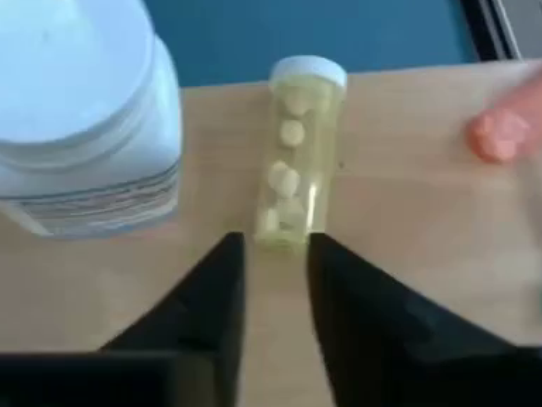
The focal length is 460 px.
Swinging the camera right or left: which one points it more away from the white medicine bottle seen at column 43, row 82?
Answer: right
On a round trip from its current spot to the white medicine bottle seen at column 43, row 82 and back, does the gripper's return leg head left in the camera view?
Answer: no
